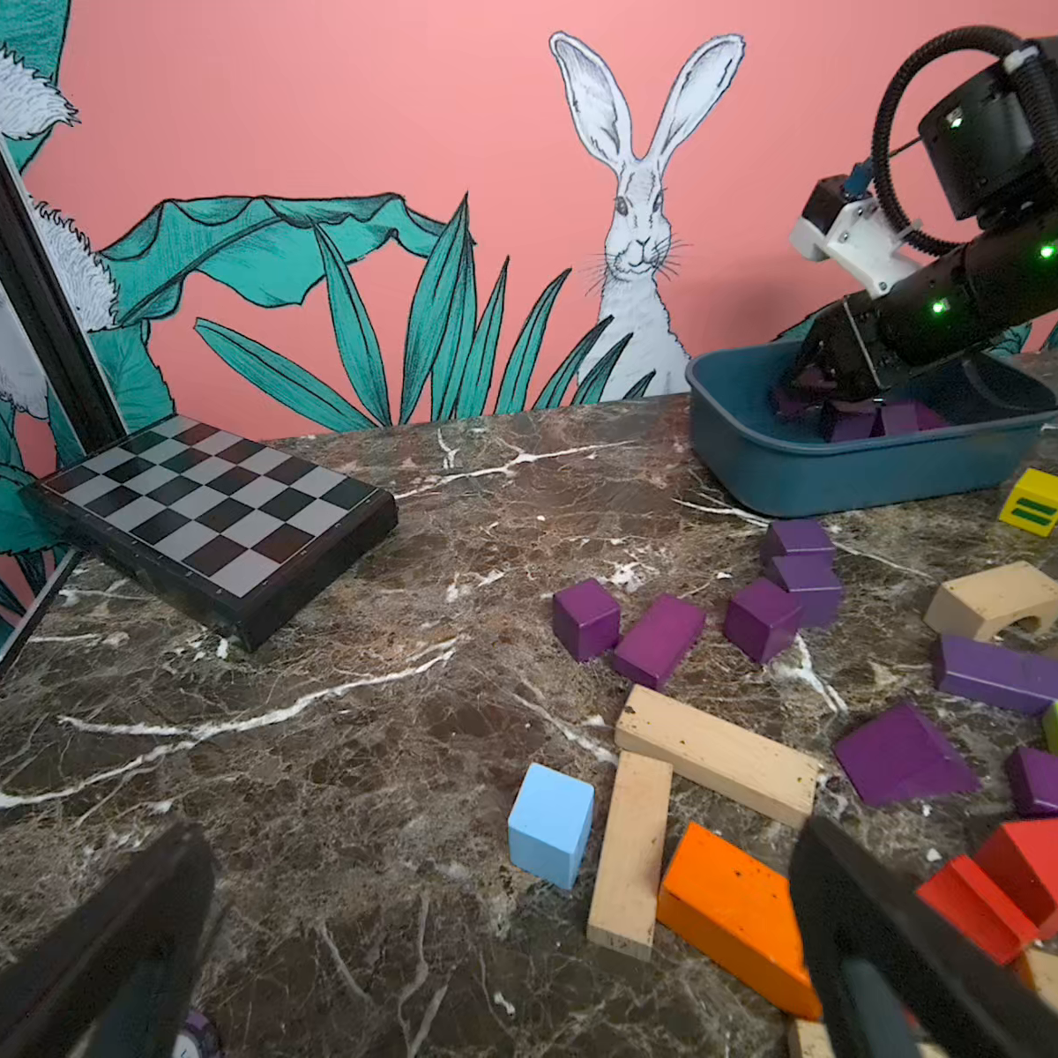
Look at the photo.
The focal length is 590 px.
the depth at the orange block at (729, 907)?
[A] 10.9cm
[B] 21.5cm
Answer:
[B] 21.5cm
Not the length, the width: how wide is the light blue cube at (550, 825)?
[A] 3.2cm
[B] 1.4cm
[C] 2.1cm
[D] 4.9cm
Answer:
[A] 3.2cm
From the camera, how far is the light blue cube at (550, 825)?
[A] 24.1cm
[B] 105.4cm
[C] 50.4cm
Answer:
[A] 24.1cm
